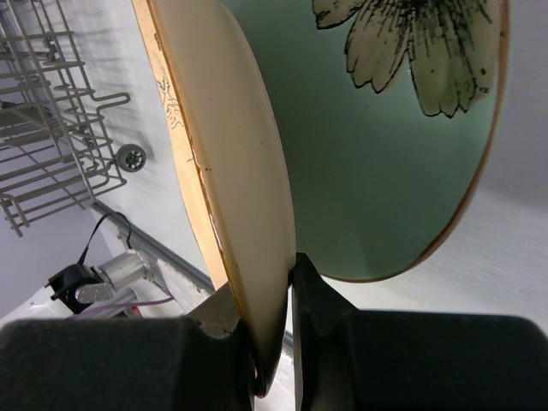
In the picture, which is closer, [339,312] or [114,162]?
[339,312]

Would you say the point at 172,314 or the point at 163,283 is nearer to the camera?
the point at 163,283

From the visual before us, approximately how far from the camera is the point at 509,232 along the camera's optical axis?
151 millimetres

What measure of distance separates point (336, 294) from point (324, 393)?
40 millimetres

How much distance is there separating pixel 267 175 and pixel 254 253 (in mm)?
22

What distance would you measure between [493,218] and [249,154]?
126 millimetres

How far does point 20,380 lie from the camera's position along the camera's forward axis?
31 mm

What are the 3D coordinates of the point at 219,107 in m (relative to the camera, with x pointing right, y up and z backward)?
(-0.015, 0.025, -0.083)

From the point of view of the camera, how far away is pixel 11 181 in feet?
2.461

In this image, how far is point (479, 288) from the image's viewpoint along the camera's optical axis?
0.175 meters

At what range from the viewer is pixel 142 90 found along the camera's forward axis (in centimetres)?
36.4

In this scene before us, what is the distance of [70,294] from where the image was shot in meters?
0.605

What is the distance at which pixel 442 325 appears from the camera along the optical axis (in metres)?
0.034

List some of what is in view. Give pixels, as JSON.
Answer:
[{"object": "mint green plate", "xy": [385, 154]}]

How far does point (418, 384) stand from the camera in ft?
0.099

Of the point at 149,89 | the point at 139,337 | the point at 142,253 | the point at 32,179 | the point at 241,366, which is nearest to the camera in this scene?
the point at 139,337

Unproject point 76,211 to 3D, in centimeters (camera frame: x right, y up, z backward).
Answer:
(-52.3, -1.1, -86.7)

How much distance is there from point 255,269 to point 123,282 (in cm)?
67.1
